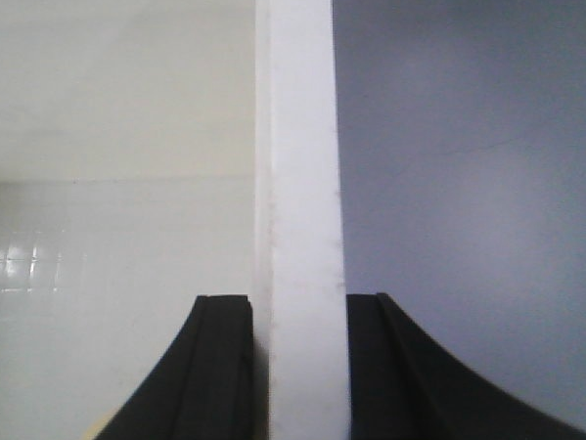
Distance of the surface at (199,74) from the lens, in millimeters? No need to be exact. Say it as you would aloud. two hundred twenty-five millimetres
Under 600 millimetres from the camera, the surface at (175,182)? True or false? true
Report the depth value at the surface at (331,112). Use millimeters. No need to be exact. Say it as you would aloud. one hundred four millimetres
